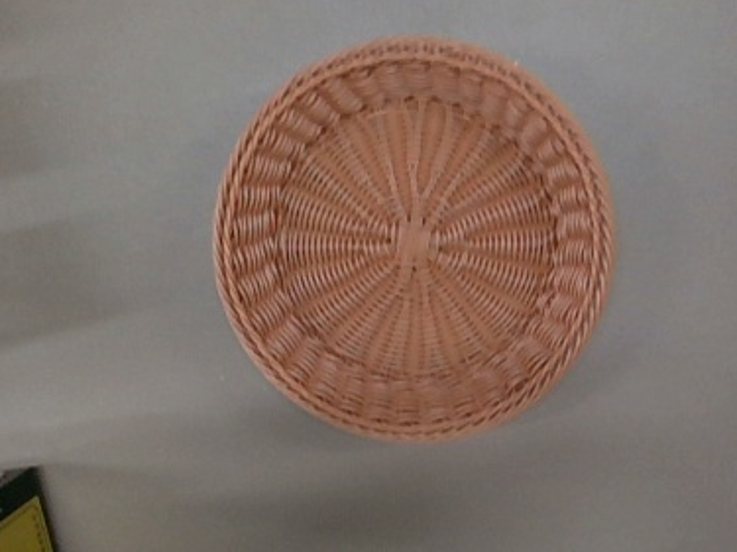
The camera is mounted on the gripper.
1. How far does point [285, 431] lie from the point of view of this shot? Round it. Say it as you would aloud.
Sixty-four centimetres
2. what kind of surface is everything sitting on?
it's a plain, smooth grey surface.
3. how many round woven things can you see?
just one
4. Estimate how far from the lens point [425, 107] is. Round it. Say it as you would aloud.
Fifty-nine centimetres
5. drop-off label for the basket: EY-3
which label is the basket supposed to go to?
the basket should go to EY-3.
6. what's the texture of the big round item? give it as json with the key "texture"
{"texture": "woven"}
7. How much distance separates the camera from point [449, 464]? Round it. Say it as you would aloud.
Sixty-three centimetres
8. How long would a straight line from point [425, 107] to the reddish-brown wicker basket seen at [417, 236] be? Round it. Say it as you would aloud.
Ten centimetres
